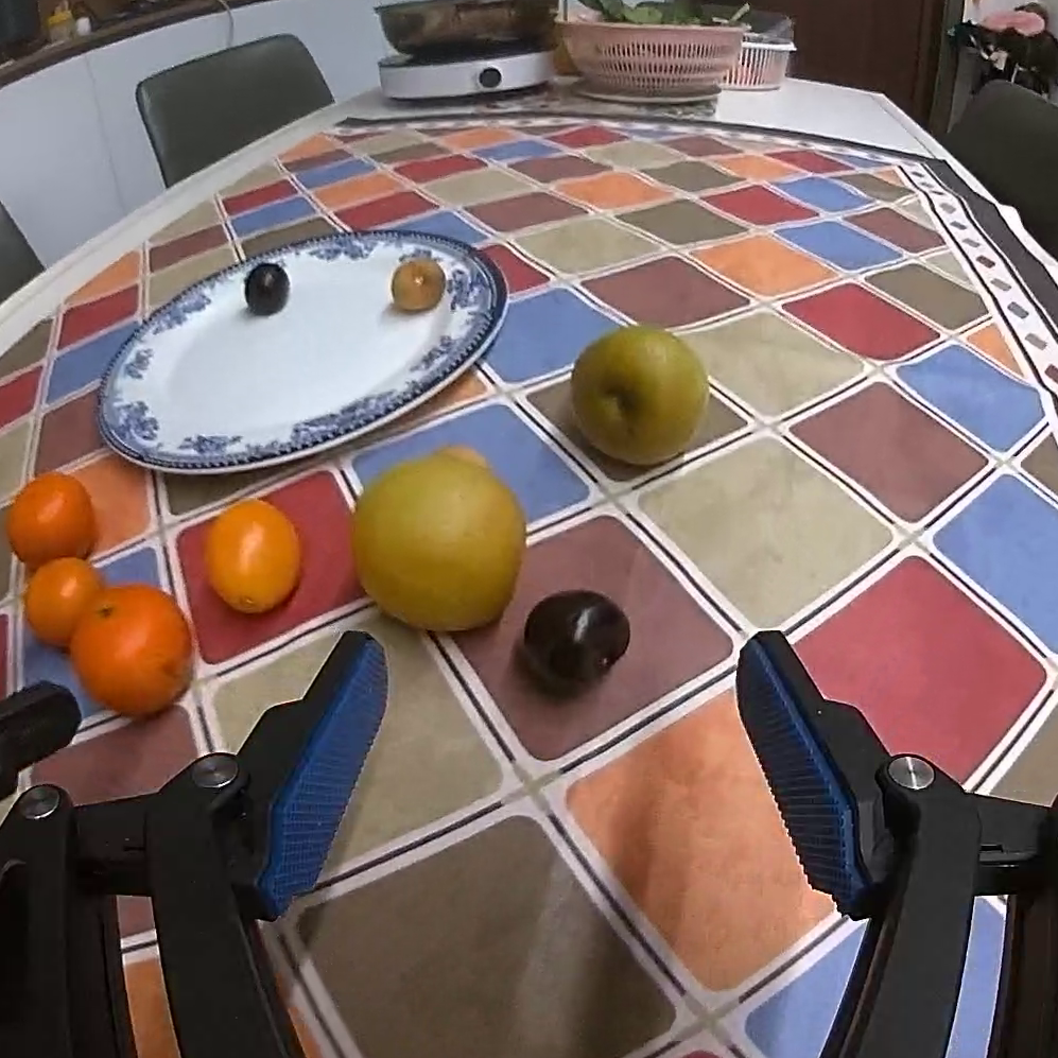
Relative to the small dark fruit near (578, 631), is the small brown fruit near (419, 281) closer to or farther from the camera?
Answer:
farther
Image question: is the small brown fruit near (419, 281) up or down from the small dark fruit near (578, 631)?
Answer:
up
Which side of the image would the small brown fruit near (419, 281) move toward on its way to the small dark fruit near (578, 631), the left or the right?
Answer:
right
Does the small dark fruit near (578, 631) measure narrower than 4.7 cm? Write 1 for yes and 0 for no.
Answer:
1
